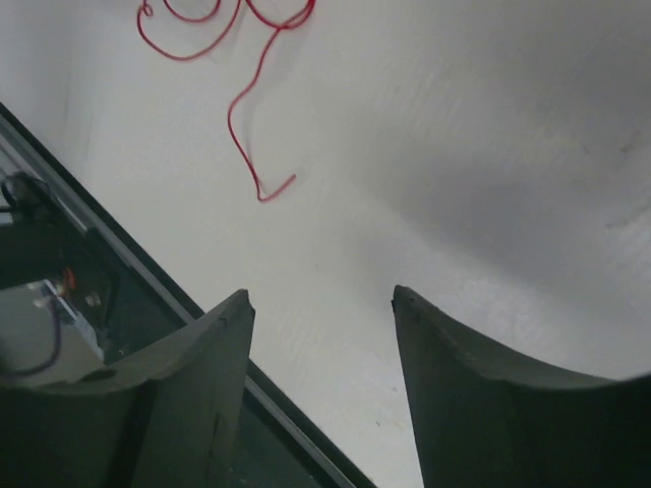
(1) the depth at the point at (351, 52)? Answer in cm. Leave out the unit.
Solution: 19.7
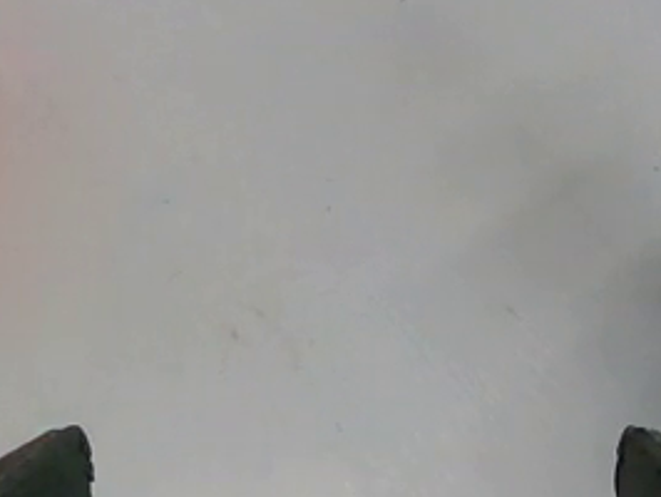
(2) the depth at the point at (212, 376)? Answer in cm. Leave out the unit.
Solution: 39.7
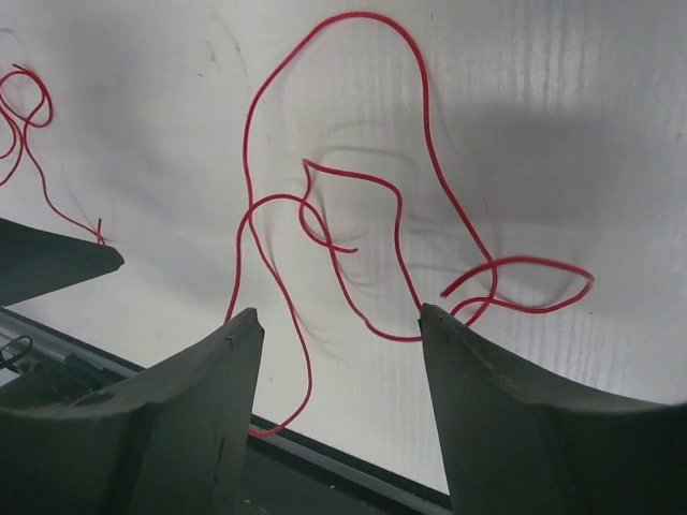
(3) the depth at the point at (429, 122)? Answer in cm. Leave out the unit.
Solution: 16.3
